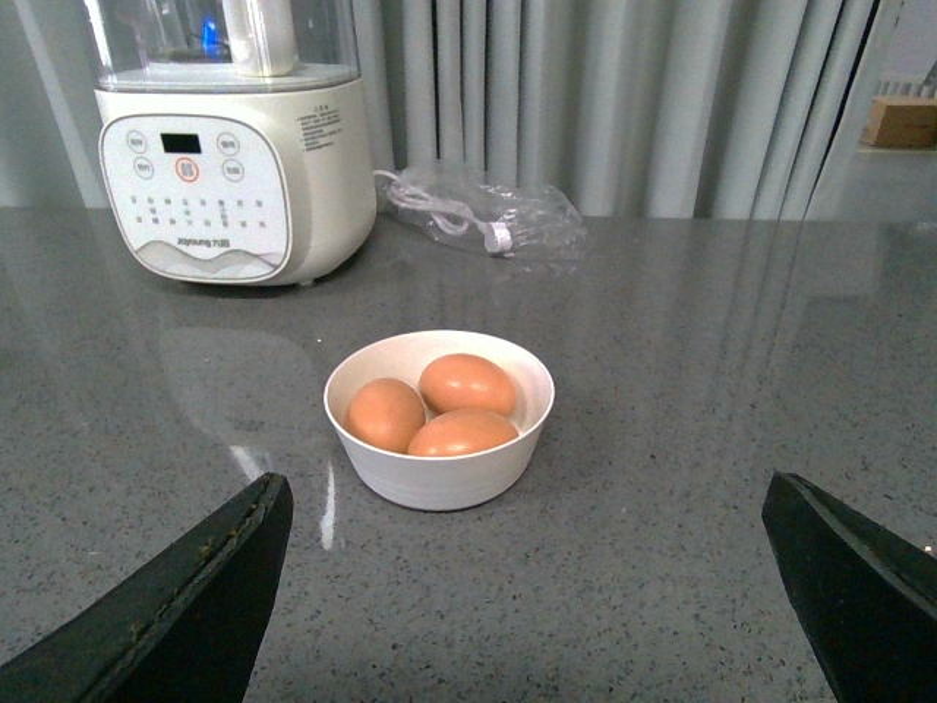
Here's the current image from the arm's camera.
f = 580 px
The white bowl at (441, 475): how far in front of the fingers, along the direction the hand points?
12.6 centimeters along the approach axis.

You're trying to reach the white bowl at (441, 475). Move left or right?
Left, judging by the image.

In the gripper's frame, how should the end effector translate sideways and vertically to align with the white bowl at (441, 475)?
You'd move 2.1 centimeters to the left and 10.8 centimeters down.

